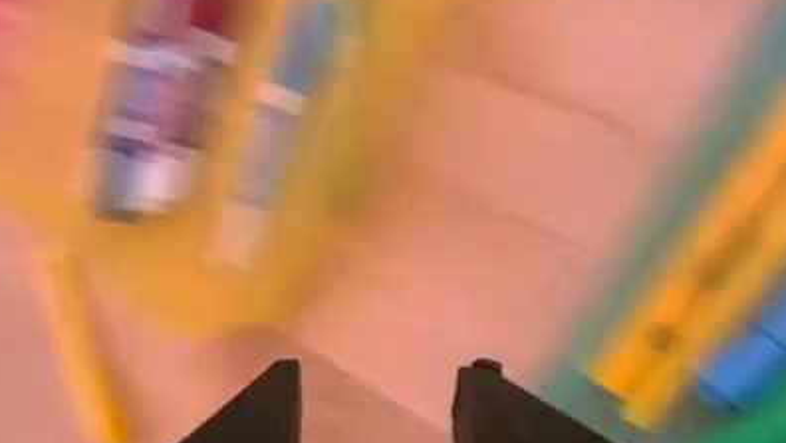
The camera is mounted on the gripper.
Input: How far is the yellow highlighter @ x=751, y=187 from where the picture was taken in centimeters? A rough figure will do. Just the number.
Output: 22
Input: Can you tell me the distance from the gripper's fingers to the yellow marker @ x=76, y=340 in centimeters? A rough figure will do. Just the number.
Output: 30
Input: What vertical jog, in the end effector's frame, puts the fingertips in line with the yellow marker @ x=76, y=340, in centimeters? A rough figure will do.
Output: down 10
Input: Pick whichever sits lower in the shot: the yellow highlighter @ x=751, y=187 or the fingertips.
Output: the fingertips
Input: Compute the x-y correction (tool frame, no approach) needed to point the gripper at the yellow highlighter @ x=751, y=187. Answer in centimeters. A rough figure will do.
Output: right 14, up 1
